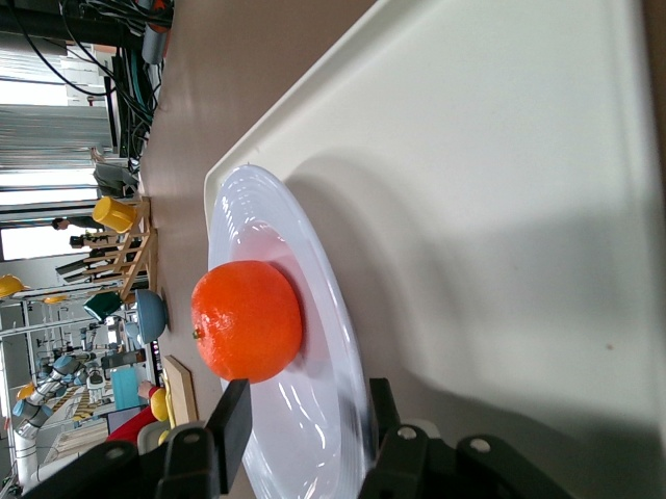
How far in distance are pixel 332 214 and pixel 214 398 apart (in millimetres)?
461

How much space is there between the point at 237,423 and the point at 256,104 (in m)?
0.231

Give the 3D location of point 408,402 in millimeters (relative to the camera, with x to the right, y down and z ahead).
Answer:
(31, 65, 172)

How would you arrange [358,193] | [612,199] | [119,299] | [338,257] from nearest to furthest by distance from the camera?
1. [612,199]
2. [358,193]
3. [338,257]
4. [119,299]

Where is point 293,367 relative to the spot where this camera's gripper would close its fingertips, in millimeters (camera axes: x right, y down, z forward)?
(-17, 18, 105)

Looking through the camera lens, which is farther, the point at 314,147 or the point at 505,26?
the point at 314,147

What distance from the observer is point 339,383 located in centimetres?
15.5

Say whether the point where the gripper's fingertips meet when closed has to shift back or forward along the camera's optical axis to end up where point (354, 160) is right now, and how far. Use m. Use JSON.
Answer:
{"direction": "forward", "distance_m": 0.022}

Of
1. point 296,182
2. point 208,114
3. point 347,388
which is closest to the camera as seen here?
point 347,388

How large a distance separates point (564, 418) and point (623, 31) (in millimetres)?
97

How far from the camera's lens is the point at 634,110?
8.7 centimetres

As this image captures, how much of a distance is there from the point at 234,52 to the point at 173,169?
0.361 metres

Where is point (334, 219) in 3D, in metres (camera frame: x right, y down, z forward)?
(-0.001, -0.016, 0.208)

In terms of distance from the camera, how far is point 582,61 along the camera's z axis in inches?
3.74

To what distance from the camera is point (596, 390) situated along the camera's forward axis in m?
0.102

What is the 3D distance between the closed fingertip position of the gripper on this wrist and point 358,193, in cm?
9.2

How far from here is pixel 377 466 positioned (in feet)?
0.309

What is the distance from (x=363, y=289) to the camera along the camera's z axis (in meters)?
0.192

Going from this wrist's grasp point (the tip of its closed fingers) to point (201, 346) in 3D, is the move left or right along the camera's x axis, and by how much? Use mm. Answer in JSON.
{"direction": "left", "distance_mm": 69}

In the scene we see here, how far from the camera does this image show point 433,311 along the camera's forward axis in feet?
0.499

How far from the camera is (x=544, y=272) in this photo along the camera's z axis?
0.111 metres

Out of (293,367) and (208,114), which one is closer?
(293,367)

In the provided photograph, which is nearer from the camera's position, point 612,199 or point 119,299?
point 612,199

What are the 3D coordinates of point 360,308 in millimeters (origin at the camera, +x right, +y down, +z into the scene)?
(12, 28, 197)

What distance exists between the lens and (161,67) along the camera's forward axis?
25.07 inches

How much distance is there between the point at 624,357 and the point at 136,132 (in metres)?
1.017
